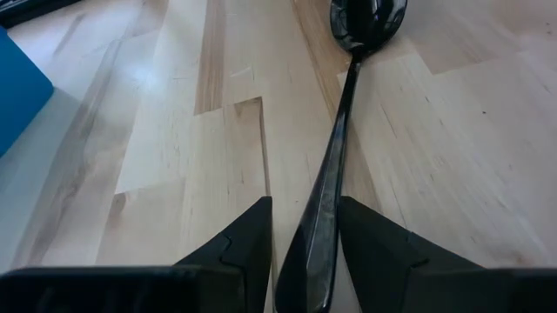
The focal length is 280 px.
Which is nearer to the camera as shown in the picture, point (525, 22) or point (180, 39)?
point (525, 22)

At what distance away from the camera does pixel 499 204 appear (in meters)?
0.10

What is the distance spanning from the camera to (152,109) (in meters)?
0.18

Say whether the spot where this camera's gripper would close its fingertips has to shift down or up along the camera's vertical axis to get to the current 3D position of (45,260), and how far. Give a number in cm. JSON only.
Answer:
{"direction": "down", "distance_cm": 3.1}

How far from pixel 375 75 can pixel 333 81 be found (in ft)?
0.07

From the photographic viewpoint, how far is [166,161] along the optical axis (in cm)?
15.2

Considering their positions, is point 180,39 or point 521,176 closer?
point 521,176

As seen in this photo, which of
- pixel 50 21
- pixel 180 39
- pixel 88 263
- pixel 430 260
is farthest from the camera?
pixel 50 21

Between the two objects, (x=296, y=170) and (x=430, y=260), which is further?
(x=296, y=170)

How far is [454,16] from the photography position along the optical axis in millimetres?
152

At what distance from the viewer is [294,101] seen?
15.0 cm

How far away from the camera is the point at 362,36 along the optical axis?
15.2 cm

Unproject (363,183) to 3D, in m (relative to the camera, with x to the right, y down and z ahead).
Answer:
(0.033, 0.010, 0.114)

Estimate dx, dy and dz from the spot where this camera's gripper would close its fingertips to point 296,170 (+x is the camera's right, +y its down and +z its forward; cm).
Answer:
(-0.3, -1.4, 1.6)

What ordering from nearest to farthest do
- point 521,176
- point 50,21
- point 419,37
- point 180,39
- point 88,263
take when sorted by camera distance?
point 521,176
point 88,263
point 419,37
point 180,39
point 50,21

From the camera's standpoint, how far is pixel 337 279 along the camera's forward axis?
0.10 meters

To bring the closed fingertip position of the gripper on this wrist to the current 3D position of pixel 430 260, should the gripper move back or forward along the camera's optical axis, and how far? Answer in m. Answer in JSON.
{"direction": "back", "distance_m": 0.049}

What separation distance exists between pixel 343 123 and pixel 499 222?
67mm

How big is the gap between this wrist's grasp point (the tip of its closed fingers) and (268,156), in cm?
3.6

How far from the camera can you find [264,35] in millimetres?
193

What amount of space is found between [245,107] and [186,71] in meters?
0.07

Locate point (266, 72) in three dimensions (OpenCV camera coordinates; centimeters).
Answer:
(-0.9, -5.2, 17.0)

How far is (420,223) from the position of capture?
10.0 cm

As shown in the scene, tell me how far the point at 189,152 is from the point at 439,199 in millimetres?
119

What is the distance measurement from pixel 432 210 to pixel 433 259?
45mm

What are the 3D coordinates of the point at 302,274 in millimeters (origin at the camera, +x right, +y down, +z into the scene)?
(7, 40, 97)

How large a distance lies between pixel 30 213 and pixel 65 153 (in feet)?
0.14
